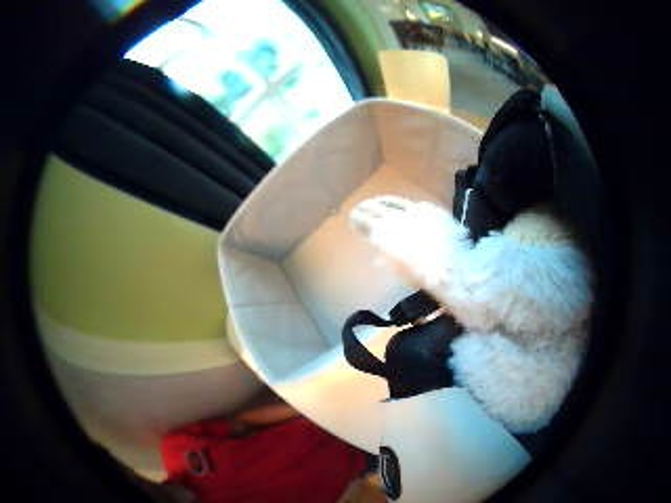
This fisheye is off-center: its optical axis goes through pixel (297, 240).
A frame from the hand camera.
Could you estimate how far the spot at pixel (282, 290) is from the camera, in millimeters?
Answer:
Roughly 314 mm.
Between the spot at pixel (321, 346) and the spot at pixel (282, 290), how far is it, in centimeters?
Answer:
Roughly 13.0 cm.
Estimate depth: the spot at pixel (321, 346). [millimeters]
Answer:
Roughly 248 mm.
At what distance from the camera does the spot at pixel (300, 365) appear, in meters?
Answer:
Roughly 0.185 m.
